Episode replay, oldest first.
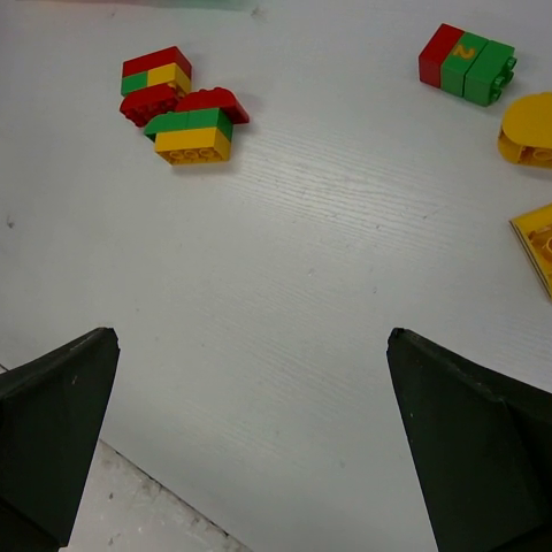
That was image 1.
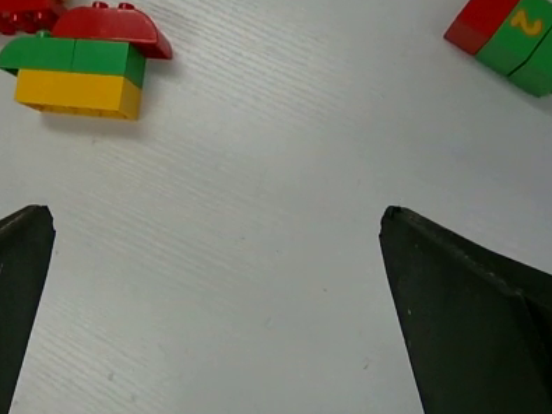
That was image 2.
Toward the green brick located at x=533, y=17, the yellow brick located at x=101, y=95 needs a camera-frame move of 0.214 m to the right, 0.035 m up and 0.036 m back.
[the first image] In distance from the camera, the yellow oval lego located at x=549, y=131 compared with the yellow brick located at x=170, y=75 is closer.
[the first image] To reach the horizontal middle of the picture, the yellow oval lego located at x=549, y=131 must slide left.
